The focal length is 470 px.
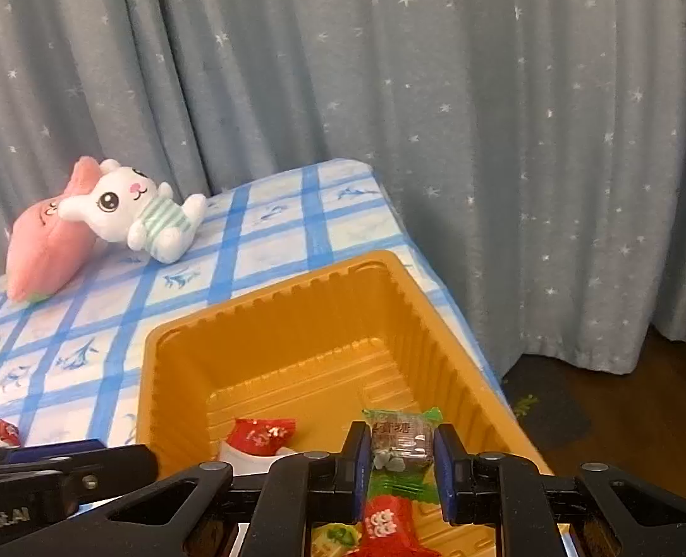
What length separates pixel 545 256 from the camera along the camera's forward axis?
1.06 metres

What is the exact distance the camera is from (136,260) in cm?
64.9

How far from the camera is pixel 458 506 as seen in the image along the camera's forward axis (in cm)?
8.5

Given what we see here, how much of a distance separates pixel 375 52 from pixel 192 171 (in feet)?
1.23

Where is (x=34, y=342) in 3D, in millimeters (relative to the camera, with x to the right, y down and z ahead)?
(-413, 72, 530)

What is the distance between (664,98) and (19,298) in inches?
45.82

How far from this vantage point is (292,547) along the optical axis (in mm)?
61

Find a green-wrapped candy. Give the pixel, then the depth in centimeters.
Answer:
[401, 441], 12.6 centimeters

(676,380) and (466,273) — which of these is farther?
(676,380)

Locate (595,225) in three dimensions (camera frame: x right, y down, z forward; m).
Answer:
(0.569, -0.132, 0.969)

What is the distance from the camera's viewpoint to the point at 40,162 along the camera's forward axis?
764 mm

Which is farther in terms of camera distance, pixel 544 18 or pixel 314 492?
pixel 544 18

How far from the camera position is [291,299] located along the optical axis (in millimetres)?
376

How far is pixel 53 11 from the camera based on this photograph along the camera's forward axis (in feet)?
2.15

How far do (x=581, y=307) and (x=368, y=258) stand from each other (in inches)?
36.67

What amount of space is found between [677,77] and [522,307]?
691mm

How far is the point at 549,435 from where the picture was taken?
1067mm

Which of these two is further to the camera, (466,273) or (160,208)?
(466,273)
